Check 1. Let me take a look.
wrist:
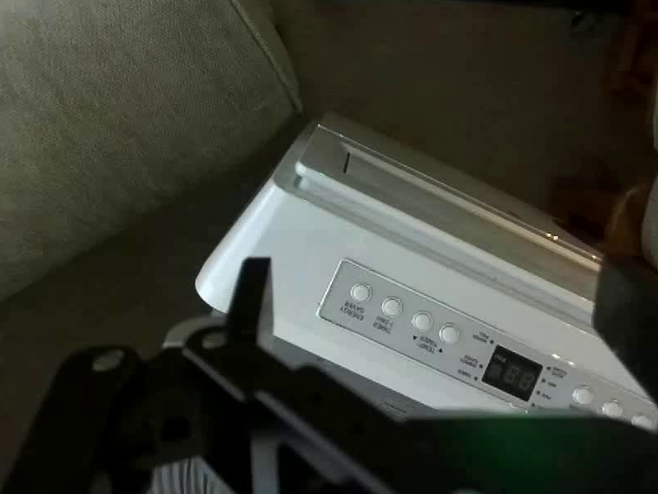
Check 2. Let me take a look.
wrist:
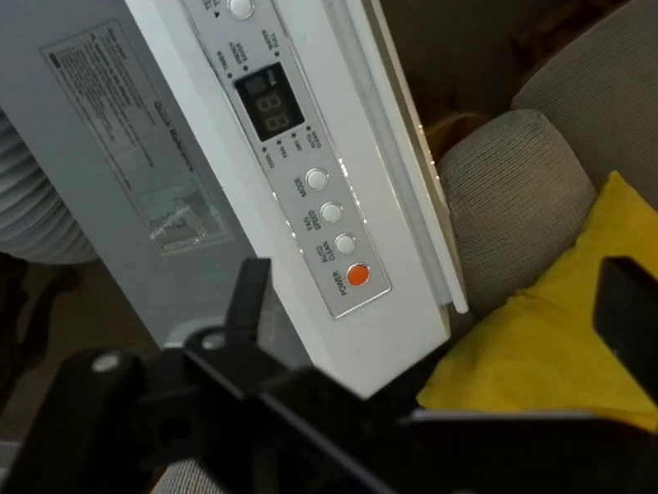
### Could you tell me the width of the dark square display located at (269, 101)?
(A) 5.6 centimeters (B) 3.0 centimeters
B

